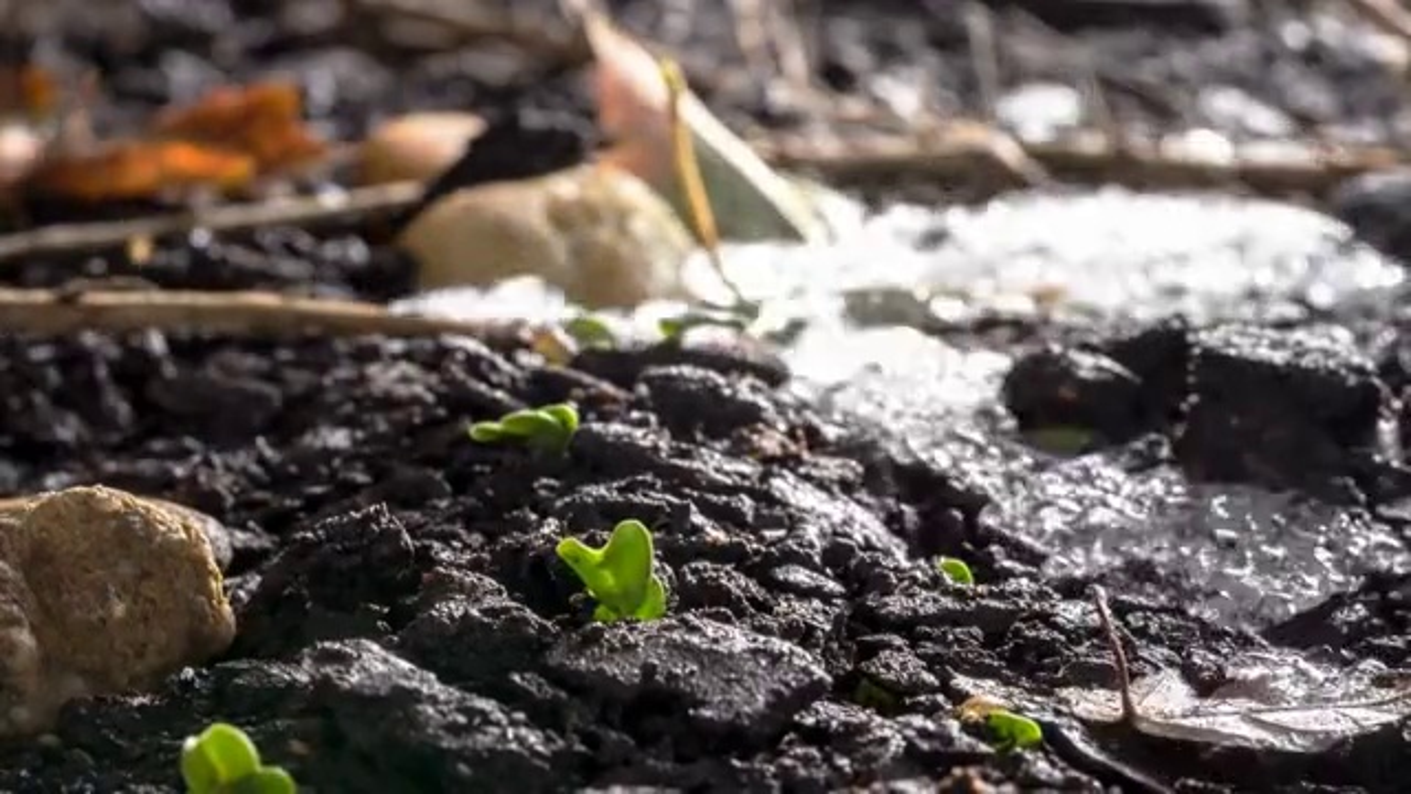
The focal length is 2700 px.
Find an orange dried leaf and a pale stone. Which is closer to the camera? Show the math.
Orange dried leaf: pixel (139, 170), depth ≈ 50.3 cm
Pale stone: pixel (556, 237), depth ≈ 44.8 cm
Comparison: 44.8 < 50.3
Answer: pale stone
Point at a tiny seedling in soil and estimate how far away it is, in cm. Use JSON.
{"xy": [618, 574], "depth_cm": 31.2}
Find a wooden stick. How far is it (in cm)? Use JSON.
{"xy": [1070, 164], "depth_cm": 51.1}
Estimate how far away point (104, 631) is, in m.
0.310
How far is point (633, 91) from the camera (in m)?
0.434
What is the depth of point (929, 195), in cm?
50.0
